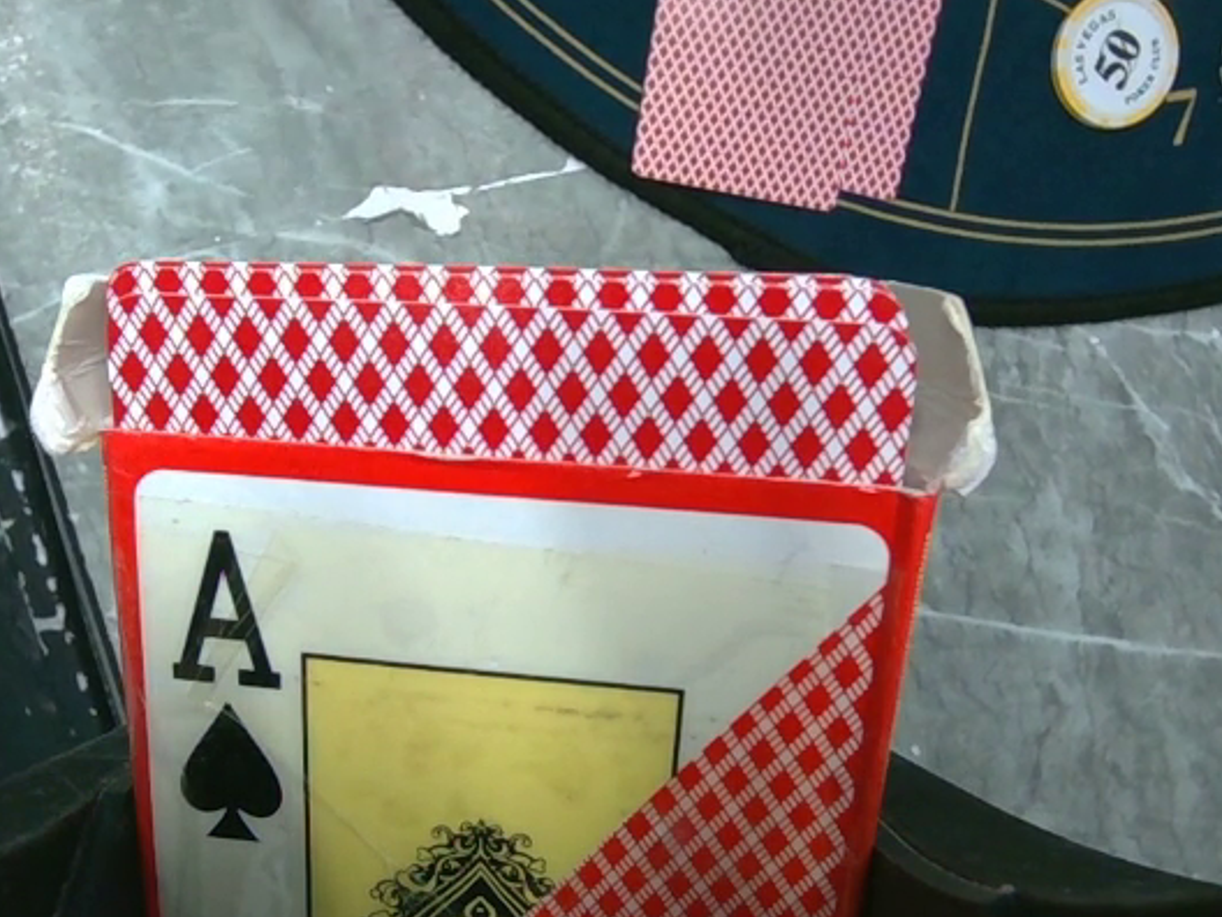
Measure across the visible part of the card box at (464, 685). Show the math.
Real size ≈ 6.3 cm
Edge pixels: (128, 680), (897, 692)
Size in the image = √((897 - 128)² + (692 - 680)²) = 769 px
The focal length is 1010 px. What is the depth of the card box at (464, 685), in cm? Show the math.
Depth = focal length · real size / size in the image = 1010 · 6.3 / 769 = 8.3 cm
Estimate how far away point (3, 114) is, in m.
0.278
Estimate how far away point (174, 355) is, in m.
0.079
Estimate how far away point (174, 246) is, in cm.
29.0
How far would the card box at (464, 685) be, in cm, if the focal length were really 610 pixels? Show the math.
Depth = focal length · real size / size in the image = 610 · 6.3 / 769 = 5.0 cm
